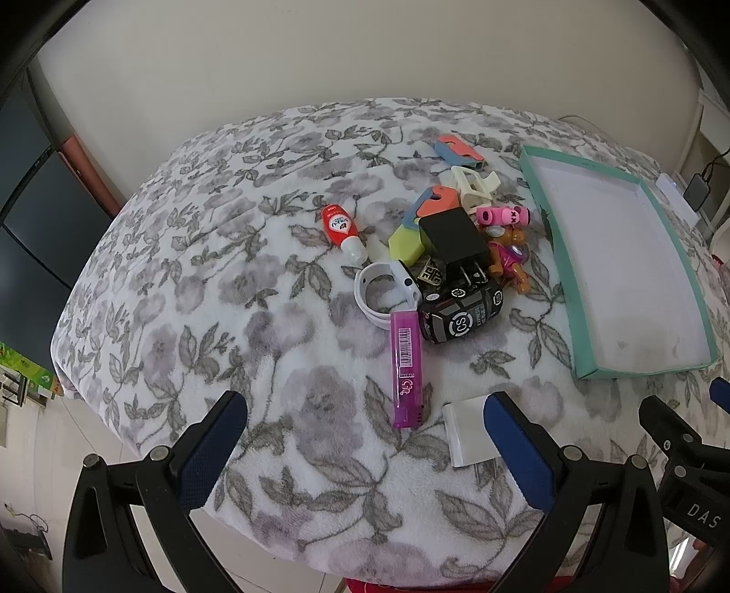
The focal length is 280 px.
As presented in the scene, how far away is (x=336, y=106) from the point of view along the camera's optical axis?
0.460 metres

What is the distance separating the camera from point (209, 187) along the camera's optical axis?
38.7 centimetres

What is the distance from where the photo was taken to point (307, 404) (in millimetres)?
199

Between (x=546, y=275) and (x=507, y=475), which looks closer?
(x=507, y=475)

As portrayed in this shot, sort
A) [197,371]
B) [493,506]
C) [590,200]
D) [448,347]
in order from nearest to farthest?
[493,506] → [448,347] → [197,371] → [590,200]

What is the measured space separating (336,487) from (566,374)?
0.193 meters

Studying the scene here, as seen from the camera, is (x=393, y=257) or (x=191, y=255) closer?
(x=393, y=257)

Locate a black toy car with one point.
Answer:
(461,315)

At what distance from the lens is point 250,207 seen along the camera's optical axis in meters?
0.324

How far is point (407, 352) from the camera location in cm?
18.4

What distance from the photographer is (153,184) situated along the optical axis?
48.4cm

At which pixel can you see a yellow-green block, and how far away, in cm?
[404, 241], 24.1 cm

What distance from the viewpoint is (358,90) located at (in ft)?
1.511

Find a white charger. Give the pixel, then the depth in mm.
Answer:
(466,433), 152 mm

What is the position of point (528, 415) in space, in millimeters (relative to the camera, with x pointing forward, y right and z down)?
(169, 120, 74)

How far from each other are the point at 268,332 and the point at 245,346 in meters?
0.025

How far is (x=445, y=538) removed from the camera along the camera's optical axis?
0.137 meters

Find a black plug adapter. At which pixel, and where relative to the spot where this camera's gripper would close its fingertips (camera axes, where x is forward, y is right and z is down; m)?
(451, 237), offset (0.067, 0.066, -0.092)

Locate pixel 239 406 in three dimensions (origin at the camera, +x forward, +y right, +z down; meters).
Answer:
(0.099, -0.049, 0.037)

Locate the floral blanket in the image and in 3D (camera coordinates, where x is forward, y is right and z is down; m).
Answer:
(182,282), at (0.286, -0.219, -0.037)

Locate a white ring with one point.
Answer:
[381, 292]

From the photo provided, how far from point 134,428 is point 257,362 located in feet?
0.581

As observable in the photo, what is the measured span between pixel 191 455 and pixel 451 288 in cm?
19.5
